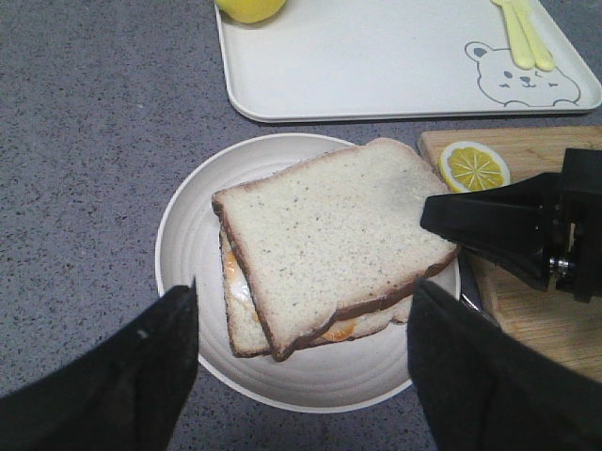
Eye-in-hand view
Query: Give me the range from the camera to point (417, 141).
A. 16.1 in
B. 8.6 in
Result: A. 16.1 in
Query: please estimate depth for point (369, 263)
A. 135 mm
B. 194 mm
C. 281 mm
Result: C. 281 mm
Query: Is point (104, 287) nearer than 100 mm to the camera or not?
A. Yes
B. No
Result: B. No
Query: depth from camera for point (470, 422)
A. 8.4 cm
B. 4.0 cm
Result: A. 8.4 cm
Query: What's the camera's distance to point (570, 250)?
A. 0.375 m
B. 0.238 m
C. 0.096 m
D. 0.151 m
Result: B. 0.238 m
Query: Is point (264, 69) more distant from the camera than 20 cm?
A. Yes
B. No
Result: A. Yes
